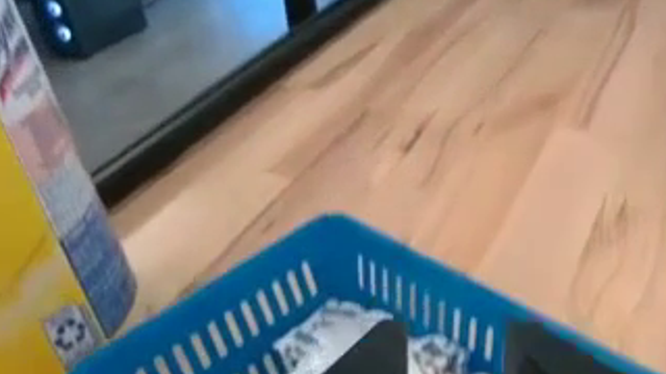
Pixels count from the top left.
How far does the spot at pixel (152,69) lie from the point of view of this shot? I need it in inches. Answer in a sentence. The estimated depth of the spot at pixel (152,69) from the camera is 135.2 in.
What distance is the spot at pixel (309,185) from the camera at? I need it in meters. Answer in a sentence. The estimated depth of the spot at pixel (309,185) from the camera is 0.411 m.
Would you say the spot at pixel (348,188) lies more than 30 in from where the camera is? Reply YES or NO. NO
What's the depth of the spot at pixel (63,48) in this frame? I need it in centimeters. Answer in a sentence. The spot at pixel (63,48) is at a depth of 383.5 cm.
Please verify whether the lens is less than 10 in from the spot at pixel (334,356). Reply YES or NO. YES
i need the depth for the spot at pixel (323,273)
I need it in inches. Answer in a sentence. The camera is separated from the spot at pixel (323,273) by 10.4 in.
